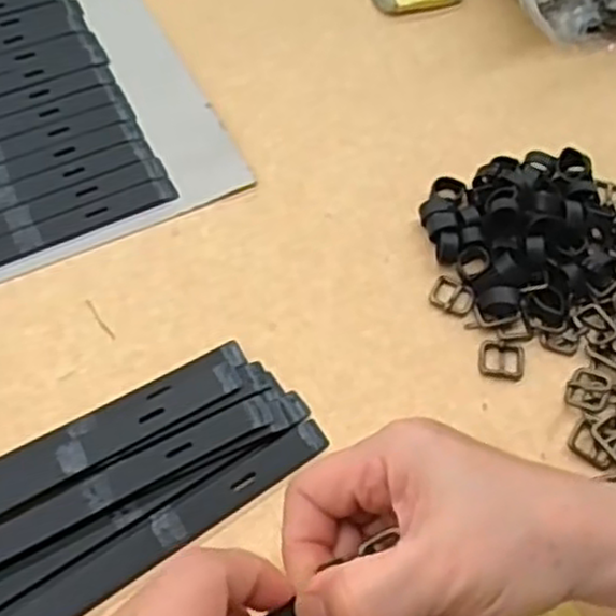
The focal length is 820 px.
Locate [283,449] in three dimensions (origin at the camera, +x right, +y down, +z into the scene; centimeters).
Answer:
(-1.1, 6.5, 37.7)

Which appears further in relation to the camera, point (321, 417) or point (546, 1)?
point (546, 1)

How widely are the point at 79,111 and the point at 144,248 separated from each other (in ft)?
0.346

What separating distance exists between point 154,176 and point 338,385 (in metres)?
0.160

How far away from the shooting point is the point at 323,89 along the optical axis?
50.2 cm

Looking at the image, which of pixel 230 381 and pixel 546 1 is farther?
pixel 546 1

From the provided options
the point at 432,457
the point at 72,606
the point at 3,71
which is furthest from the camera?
the point at 3,71

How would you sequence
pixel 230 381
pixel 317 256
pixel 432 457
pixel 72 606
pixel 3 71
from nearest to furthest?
pixel 432 457
pixel 72 606
pixel 230 381
pixel 317 256
pixel 3 71

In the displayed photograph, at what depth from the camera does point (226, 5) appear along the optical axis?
1.759 feet

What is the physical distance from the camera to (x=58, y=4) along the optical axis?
527 millimetres

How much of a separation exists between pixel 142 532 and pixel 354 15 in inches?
13.88

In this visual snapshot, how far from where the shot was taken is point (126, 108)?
48.3cm

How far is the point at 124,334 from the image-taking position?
412mm

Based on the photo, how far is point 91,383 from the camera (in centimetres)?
39.6

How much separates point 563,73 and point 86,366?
1.130 feet

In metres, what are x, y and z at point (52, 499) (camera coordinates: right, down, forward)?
(-0.110, 0.082, 0.359)

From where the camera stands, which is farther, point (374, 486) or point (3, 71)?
point (3, 71)

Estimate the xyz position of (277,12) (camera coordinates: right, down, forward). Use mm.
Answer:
(-20, -194, 535)

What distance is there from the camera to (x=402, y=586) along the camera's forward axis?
266 mm

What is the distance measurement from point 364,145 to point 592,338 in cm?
17.0

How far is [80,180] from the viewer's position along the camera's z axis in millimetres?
456

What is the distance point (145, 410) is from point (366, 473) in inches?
4.99

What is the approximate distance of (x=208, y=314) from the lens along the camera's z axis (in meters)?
0.418
